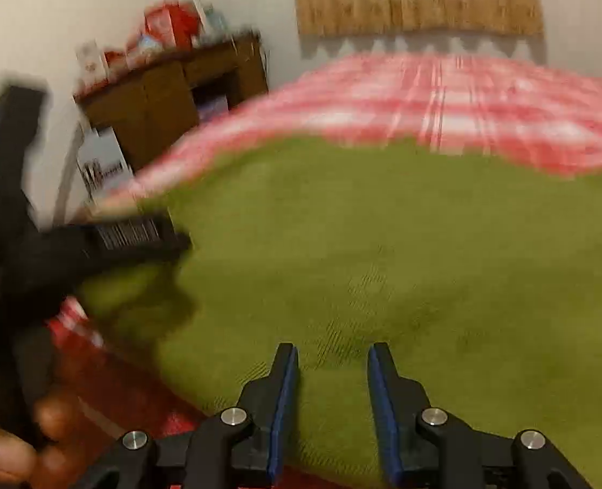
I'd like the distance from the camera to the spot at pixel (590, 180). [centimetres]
About 18 centimetres
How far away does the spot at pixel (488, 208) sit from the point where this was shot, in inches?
About 7 inches
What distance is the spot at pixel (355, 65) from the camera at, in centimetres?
About 87 centimetres
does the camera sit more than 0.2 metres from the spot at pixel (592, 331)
No
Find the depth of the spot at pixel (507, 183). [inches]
About 8 inches
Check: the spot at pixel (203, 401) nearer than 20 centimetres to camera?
Yes
